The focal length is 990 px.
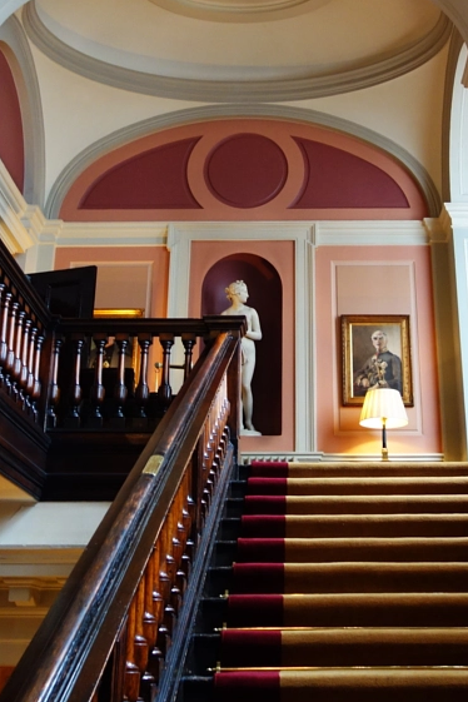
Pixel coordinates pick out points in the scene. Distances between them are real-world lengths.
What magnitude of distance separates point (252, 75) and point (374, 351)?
3660 millimetres

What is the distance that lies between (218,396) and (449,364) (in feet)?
20.0

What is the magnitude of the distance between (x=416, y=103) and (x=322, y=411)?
3851 mm

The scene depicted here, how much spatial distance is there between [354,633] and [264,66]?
900 centimetres

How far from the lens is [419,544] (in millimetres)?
4703

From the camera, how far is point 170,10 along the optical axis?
36.1ft

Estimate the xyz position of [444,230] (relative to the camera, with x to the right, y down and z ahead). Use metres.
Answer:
(2.49, -1.41, 11.48)

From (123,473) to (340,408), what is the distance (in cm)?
472

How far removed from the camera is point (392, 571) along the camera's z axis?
4.47 metres

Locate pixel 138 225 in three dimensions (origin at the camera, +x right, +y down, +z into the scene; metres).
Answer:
(-1.15, -1.51, 11.86)

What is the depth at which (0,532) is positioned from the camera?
6.96m

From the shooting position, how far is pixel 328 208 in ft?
38.9

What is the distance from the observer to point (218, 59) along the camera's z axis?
11671 mm

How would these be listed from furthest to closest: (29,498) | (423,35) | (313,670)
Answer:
1. (423,35)
2. (29,498)
3. (313,670)

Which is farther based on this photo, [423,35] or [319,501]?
[423,35]

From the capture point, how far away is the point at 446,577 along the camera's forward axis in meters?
4.41

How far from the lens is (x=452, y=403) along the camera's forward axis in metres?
10.9

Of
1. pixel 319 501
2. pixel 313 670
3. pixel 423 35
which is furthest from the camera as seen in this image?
pixel 423 35

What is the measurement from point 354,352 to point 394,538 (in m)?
6.50

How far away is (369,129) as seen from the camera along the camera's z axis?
38.7 feet

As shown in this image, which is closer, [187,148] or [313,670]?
[313,670]

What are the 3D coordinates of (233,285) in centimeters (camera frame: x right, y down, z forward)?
(-1, -71, 1072)

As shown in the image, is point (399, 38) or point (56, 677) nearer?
point (56, 677)
